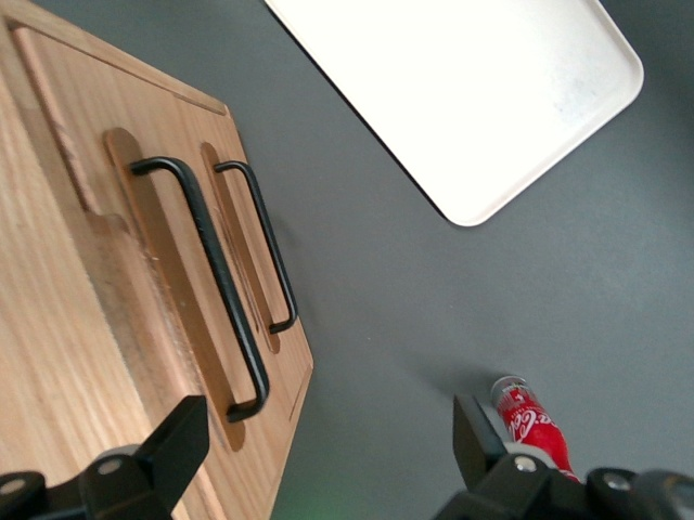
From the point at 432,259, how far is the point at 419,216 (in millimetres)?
57

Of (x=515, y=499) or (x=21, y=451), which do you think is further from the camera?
(x=21, y=451)

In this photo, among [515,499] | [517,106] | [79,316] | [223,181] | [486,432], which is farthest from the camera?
[517,106]

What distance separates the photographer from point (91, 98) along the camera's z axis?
0.725 feet

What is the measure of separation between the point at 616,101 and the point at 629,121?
2.9cm

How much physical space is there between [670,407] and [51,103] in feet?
2.375

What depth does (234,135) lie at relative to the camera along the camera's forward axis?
474 millimetres

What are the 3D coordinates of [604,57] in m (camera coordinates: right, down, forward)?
(0.282, -0.226, 0.461)

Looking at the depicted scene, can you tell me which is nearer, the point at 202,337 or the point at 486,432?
the point at 486,432

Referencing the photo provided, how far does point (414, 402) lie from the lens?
1.862 ft

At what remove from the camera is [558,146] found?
0.485 m

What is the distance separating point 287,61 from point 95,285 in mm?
375

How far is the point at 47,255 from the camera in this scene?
185 mm

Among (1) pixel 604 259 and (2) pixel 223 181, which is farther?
(1) pixel 604 259

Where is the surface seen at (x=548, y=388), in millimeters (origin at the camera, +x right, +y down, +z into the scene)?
(262, 171, 555)

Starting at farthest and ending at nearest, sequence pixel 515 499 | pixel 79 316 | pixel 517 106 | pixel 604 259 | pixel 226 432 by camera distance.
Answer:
pixel 604 259 > pixel 517 106 > pixel 226 432 > pixel 79 316 > pixel 515 499

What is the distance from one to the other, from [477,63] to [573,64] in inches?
4.19

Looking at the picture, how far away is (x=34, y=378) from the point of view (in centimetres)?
19.9

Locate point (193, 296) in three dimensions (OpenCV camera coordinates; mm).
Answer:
(-100, 23, 262)

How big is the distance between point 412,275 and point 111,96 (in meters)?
0.378

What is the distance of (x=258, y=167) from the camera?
505 mm

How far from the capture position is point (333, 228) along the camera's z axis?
519 mm

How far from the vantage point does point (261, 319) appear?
1.274 feet
